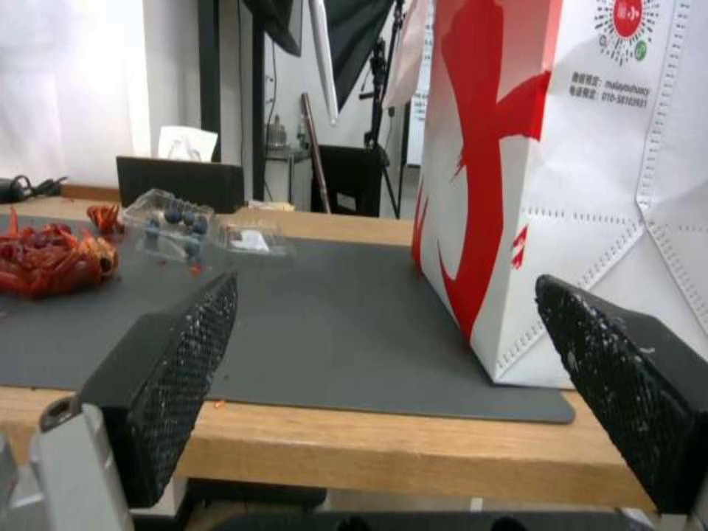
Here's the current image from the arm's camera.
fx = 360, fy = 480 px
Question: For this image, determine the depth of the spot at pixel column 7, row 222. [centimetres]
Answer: 56 centimetres.

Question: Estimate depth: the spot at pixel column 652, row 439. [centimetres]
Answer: 8 centimetres.

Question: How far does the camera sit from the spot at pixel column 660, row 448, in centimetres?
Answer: 7 centimetres.

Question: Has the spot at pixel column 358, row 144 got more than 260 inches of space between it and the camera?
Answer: No.

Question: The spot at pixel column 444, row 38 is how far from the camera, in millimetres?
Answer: 329 millimetres.

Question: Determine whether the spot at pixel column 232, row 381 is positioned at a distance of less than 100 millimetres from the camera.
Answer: No.

